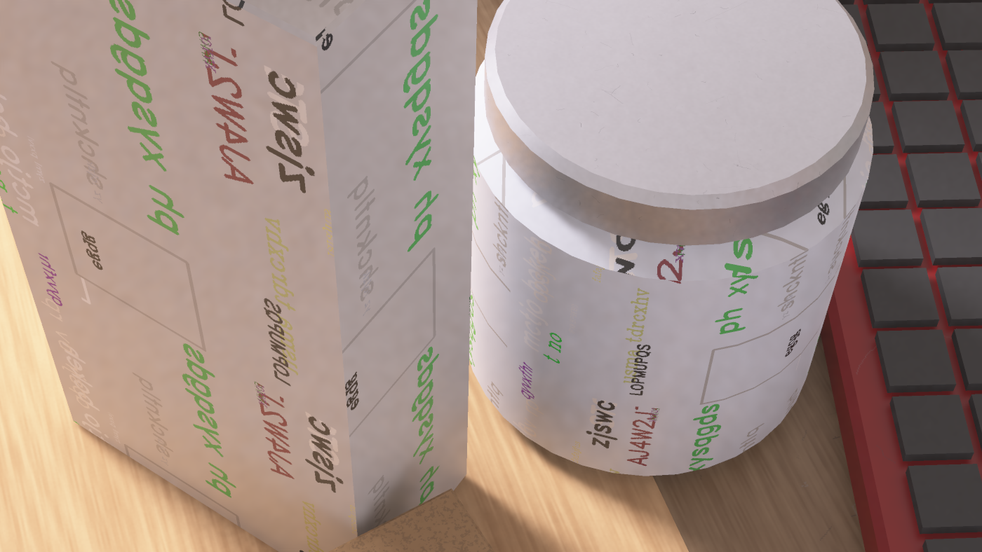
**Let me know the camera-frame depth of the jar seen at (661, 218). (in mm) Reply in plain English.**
The camera depth at the jar seen at (661, 218) is 322 mm.

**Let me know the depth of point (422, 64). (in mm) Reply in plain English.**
The camera depth at point (422, 64) is 269 mm.

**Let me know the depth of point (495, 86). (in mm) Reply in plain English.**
The camera depth at point (495, 86) is 337 mm.

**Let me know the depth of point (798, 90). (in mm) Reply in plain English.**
The camera depth at point (798, 90) is 336 mm.

